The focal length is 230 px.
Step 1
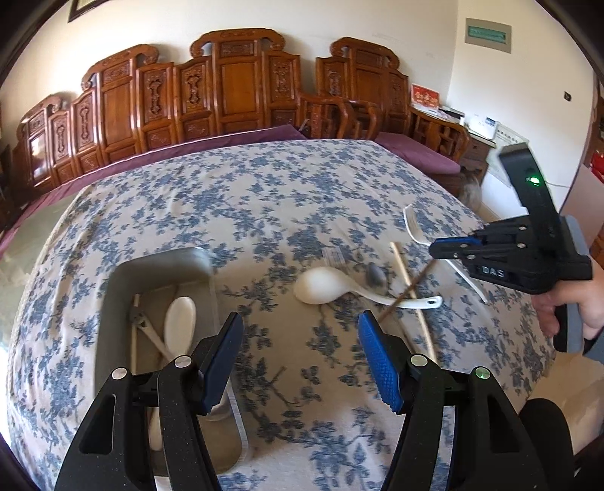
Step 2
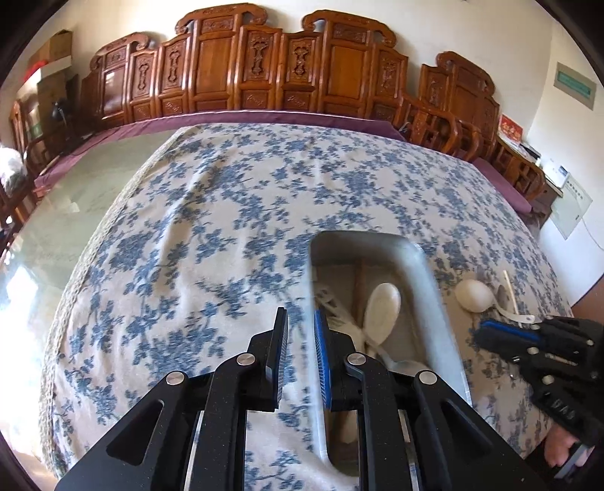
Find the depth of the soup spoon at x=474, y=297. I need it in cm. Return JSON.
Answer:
{"result_cm": 23.6}
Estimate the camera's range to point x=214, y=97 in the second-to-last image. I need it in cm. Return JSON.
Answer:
{"result_cm": 96.8}
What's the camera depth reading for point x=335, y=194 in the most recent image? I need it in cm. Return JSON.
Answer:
{"result_cm": 35.8}
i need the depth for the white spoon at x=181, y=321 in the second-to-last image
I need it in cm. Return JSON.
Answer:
{"result_cm": 20.0}
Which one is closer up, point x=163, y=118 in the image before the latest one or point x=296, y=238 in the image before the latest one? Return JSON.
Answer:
{"result": "point x=296, y=238 in the image before the latest one"}
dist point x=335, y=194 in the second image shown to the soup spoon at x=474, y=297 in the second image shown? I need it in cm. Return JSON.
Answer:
{"result_cm": 25.7}
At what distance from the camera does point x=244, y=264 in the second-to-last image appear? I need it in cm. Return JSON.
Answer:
{"result_cm": 28.5}
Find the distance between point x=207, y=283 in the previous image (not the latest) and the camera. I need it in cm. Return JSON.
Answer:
{"result_cm": 25.7}
